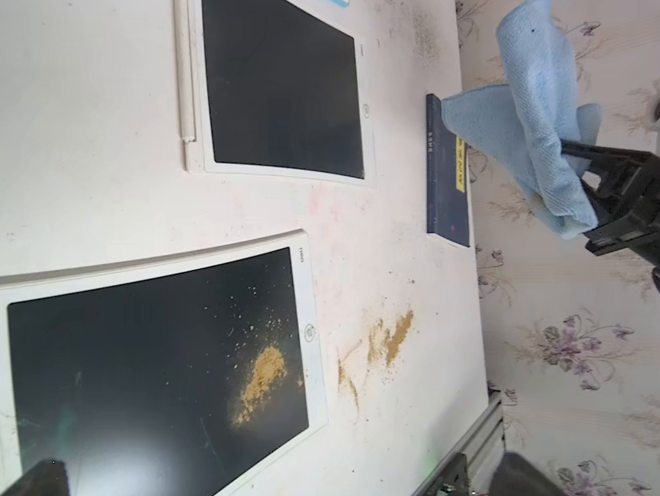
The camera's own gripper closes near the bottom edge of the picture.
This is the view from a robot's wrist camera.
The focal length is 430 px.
Along the tool axis, the light blue cloth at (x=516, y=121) sits beyond the tool tip by 0.338 m.
The left/right gap between the gripper fingers and the light blue cloth measures 0.219 m right.
